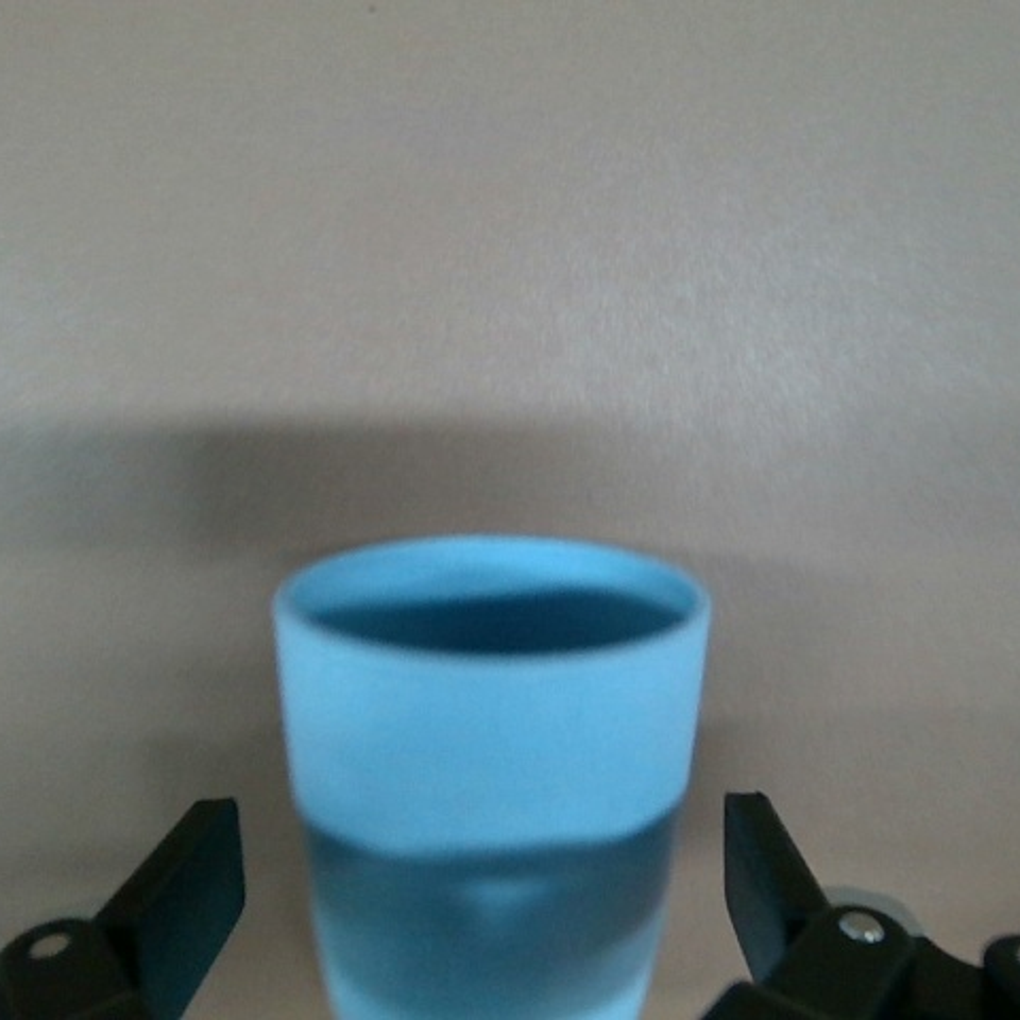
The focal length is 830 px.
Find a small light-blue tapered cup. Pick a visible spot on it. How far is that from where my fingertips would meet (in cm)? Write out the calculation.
Where the fingertips would meet: pixel (484, 812), depth ~ 16.4 cm
Small light-blue tapered cup: pixel (487, 691), depth ~ 12.4 cm
Forward = object depth - fingertip depth = 12.4 - 16.4 = -4.0 cm
Right of the fingertips ~ 0.3 cm
Down from the fingertips ~ -3.3 cm
Distance = sqrt(forward**2 + right**2 + down**2) = sqrt((-4.0)**2 + 0.3**2 + (-3.3)**2) = 5.2 cm
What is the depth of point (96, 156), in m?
0.16
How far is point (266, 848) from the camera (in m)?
0.18
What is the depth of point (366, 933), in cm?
13.9
